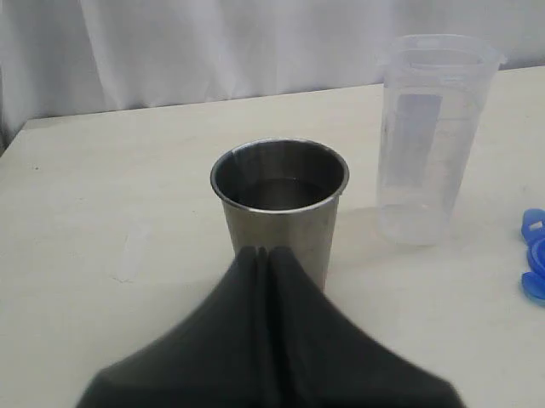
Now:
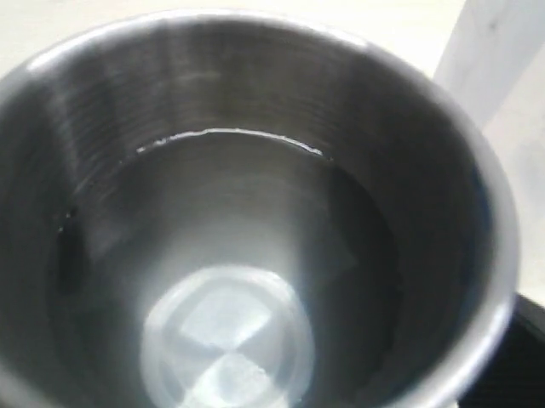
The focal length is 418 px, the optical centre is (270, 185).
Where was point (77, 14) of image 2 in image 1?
[203, 142]
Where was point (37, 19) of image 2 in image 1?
[183, 146]
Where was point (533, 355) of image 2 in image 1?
on the gripper
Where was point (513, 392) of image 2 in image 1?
on the gripper
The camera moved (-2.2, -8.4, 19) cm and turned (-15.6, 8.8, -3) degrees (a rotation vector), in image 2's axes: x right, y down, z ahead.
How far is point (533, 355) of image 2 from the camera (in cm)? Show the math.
Same point in image 1: it moves with the camera, so can't triangulate
Depth by eye ≈ 7.4 cm
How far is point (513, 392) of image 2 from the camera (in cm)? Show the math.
Same point in image 1: it moves with the camera, so can't triangulate
Depth by eye ≈ 7.9 cm
